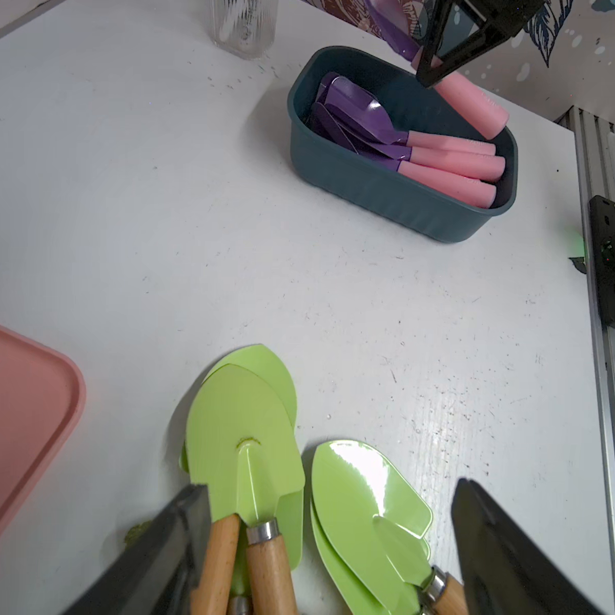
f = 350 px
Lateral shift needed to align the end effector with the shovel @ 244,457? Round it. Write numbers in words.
Left by six centimetres.
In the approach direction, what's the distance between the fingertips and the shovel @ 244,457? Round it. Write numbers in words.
Nine centimetres.
